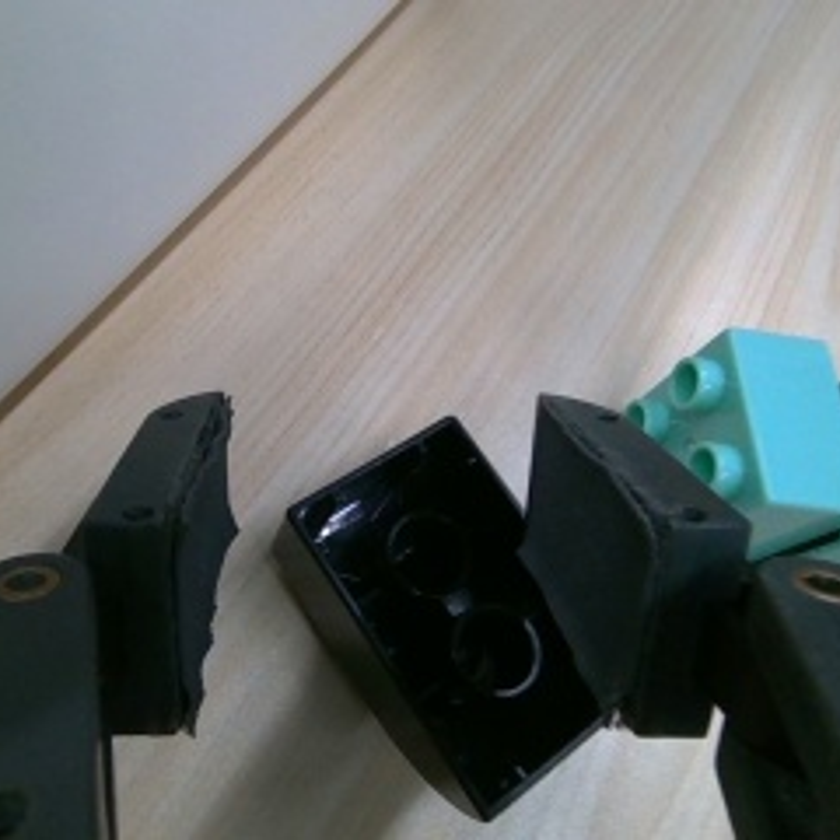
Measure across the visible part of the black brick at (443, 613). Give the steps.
Physical span ≈ 4.3 cm
Opposite edges: (358, 471), (540, 774)
Span in pixels = √((540 - 358)² + (774 - 471)²) = 353 px
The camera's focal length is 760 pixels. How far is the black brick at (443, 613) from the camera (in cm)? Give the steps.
Depth = focal length × physical span / span in pixels = 760 × 4.3 / 353 = 9.3 cm
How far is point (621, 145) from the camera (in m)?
0.188
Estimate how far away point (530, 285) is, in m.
0.163
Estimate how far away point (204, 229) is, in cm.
15.5
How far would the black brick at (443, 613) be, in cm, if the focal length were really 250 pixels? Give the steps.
Depth = focal length × physical span / span in pixels = 250 × 4.3 / 353 = 3.0 cm
